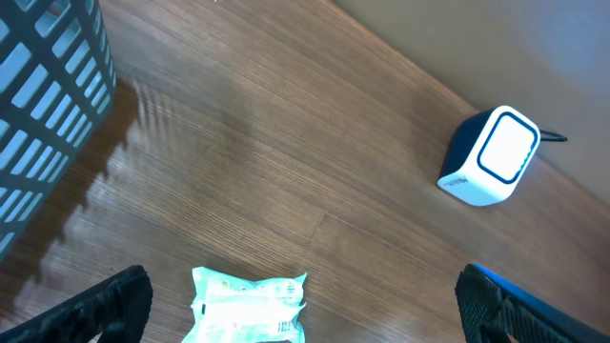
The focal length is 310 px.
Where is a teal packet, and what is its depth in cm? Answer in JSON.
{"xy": [247, 307], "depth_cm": 31.2}
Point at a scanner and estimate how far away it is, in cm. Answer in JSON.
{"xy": [489, 158], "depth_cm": 40.6}
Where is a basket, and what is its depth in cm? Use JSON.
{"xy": [48, 113], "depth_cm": 21.1}
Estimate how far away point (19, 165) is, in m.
0.21
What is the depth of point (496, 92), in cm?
47.3
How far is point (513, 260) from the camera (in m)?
0.48
